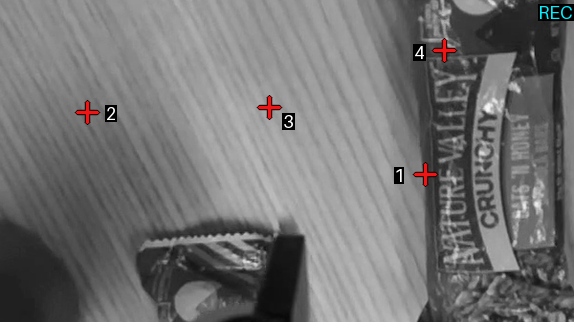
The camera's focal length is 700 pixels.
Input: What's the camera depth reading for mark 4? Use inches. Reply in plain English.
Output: In camera coordinates, mark 4 has a depth of 7.4 in.
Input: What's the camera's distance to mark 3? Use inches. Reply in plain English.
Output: The z-distance from the camera to mark 3 is 8.9 in.
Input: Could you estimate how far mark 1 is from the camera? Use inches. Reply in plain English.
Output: Looking through the camera, mark 1 is about 8.1 in away.
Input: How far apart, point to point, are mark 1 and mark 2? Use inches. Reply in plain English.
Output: In the real scene, mark 1 and mark 2 are separated by 4.4 in, point to point.
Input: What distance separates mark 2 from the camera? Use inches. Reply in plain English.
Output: Looking through the camera, mark 2 is about 9.3 in away.
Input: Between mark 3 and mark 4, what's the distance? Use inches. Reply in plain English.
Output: The 3D distance between mark 3 and mark 4 comes to 2.5 in.
